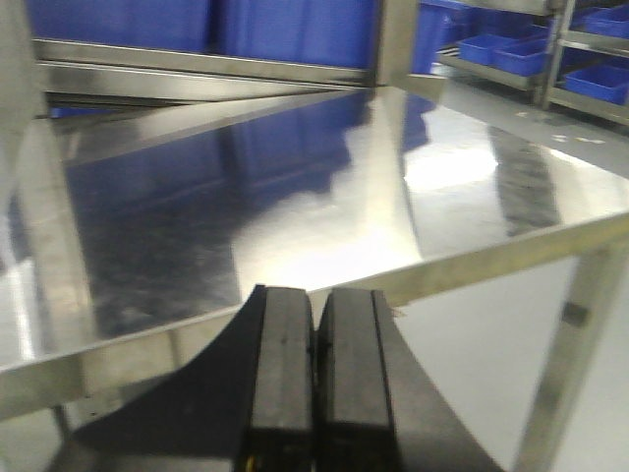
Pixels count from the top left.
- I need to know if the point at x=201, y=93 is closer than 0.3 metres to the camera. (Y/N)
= N
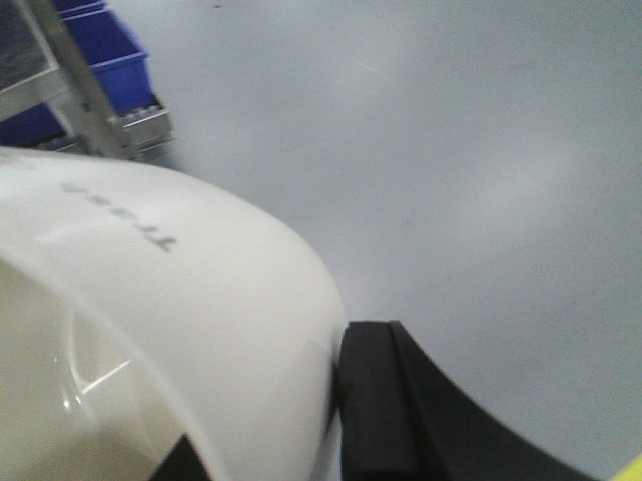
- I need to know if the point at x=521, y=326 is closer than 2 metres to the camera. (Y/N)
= Y
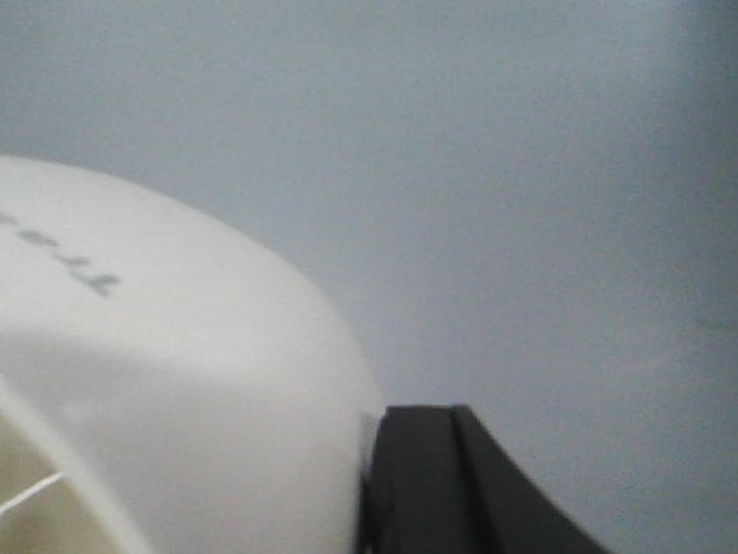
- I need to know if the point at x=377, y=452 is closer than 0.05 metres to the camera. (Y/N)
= N
